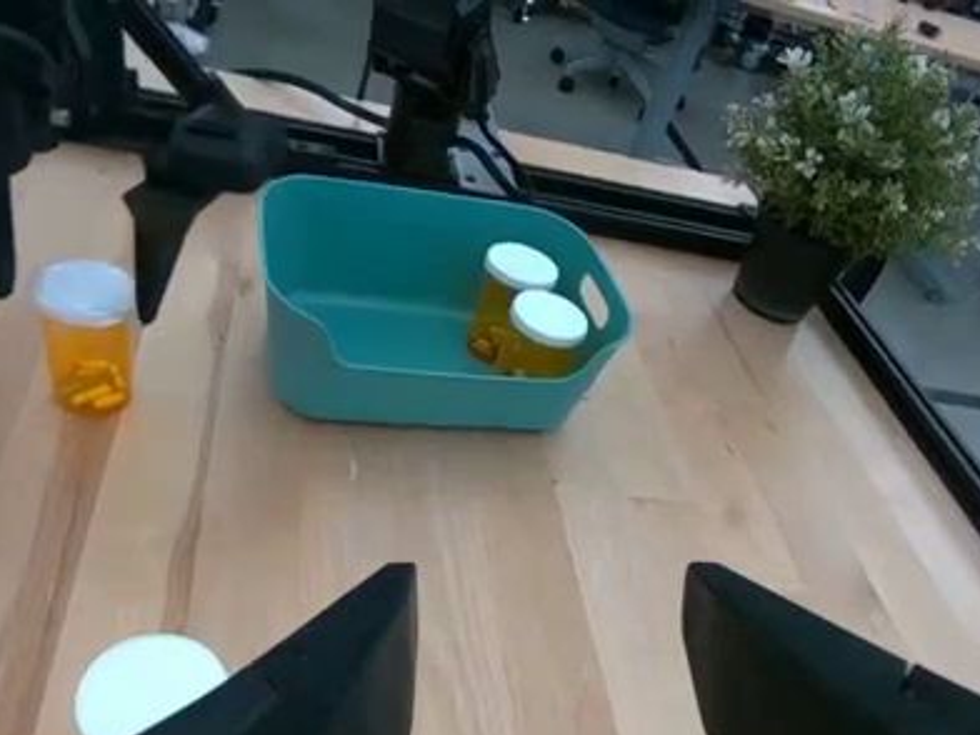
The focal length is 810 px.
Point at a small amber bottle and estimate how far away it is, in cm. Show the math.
Pixel: (521, 271)
Opposite edges: (470, 333), (534, 250)
Size in the image = √((534 − 470)² + (333 − 250)²) = 105 px
Physical size ≈ 6.4 cm
Depth = focal length × physical size ÷ size in the image = 810 × 6.4 ÷ 105 = 49.4 cm
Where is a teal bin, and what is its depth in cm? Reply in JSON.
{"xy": [376, 248], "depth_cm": 50.7}
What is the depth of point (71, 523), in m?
0.36
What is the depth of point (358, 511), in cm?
40.7
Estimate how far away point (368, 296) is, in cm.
52.7
